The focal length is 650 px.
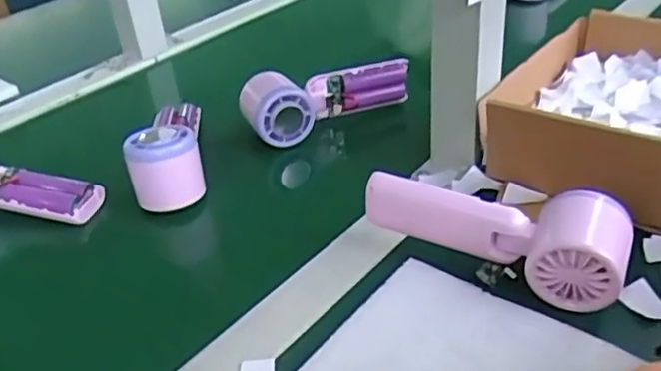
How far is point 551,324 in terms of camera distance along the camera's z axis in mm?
374

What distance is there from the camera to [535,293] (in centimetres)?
40.3

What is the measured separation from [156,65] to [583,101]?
48.1cm

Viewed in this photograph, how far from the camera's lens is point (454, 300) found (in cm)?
39.9

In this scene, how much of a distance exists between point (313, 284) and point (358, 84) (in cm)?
23.0

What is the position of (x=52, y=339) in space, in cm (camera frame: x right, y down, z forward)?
(-24.8, 13.8, 58.3)

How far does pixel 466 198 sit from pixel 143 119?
49.0cm

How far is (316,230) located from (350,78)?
0.157 m

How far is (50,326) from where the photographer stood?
580mm

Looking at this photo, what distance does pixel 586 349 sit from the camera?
36.2 cm

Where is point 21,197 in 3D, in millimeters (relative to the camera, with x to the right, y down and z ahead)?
(-246, 10, 520)

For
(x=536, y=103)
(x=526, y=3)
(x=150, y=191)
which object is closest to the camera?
(x=150, y=191)

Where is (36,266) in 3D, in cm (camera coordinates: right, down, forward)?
(-25.3, 7.0, 56.3)

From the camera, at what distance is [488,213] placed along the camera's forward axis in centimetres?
40.9

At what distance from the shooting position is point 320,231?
2.147 feet

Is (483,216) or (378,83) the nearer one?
(483,216)

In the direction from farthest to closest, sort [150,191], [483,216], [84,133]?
[84,133] → [150,191] → [483,216]

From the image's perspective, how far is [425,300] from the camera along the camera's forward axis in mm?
402

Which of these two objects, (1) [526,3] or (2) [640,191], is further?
(1) [526,3]

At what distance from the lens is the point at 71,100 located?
28.00 inches

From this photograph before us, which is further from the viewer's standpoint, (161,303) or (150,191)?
(161,303)

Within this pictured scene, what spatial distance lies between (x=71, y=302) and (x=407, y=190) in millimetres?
334

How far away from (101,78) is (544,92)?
48.0 centimetres
